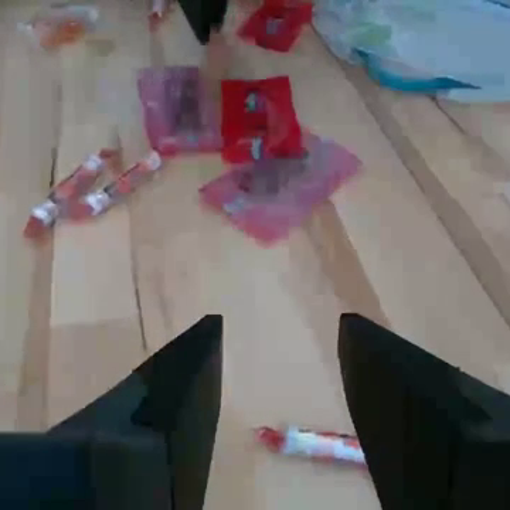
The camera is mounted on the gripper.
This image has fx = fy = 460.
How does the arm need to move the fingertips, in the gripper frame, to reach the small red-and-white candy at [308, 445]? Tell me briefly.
Should be 0.018 metres right, 0.092 metres down and 0.063 metres forward.
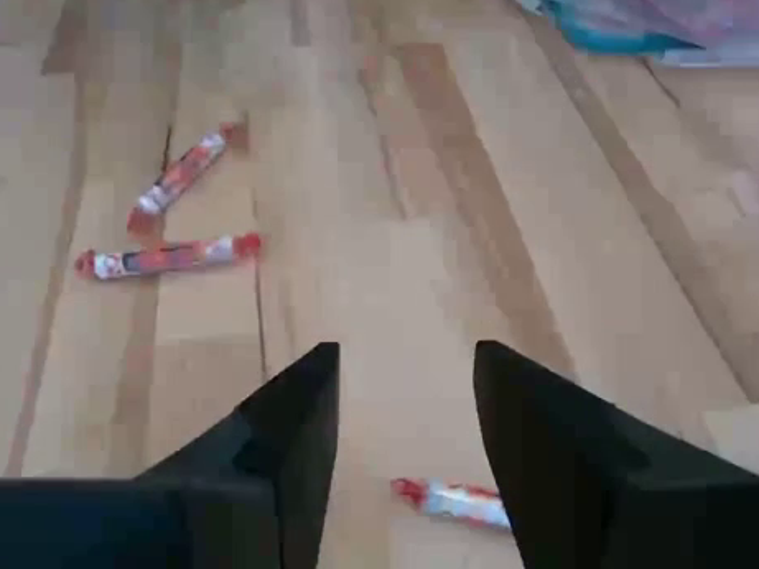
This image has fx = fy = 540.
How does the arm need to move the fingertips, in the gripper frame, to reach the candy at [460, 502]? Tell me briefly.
Should be 0.024 metres right, 0.086 metres down and 0.053 metres forward.
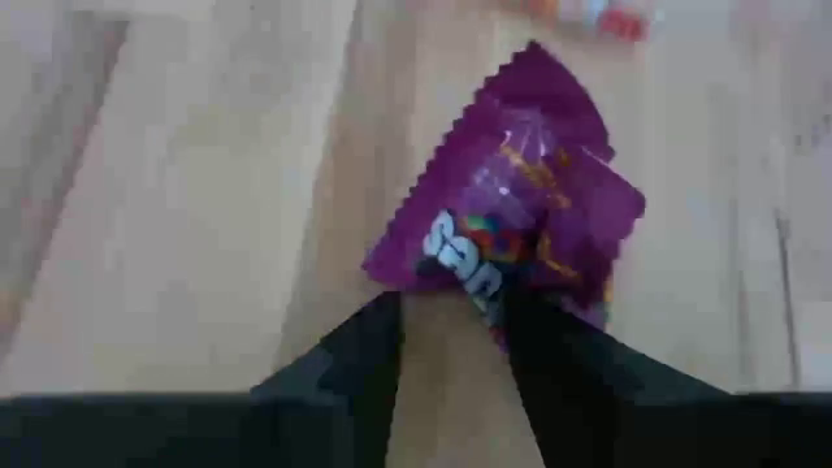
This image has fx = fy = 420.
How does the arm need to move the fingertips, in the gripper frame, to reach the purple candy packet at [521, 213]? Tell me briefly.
Should be 0.012 metres right, 0.029 metres up and 0.010 metres back.
